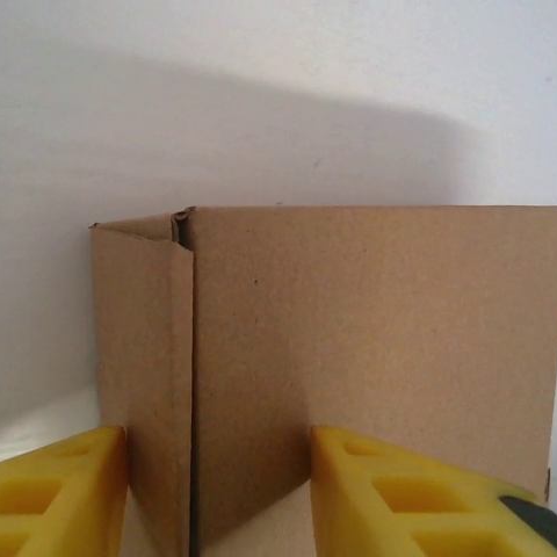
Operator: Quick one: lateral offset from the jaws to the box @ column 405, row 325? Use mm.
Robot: 40 to the right
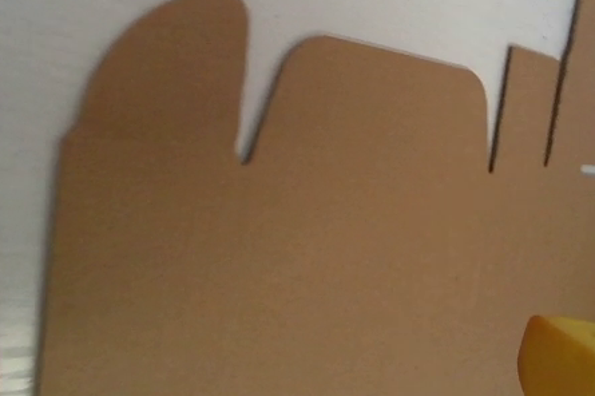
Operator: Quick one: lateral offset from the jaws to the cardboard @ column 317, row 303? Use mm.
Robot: 14 to the right
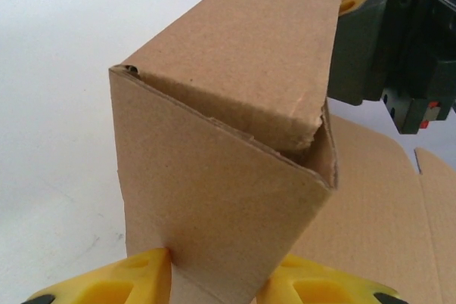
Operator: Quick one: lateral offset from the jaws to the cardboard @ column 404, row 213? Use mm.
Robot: 236 to the right
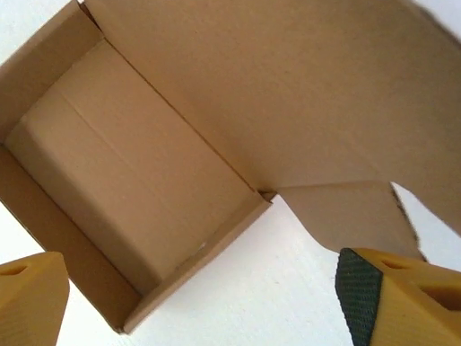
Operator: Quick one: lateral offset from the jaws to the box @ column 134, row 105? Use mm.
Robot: 46 to the left
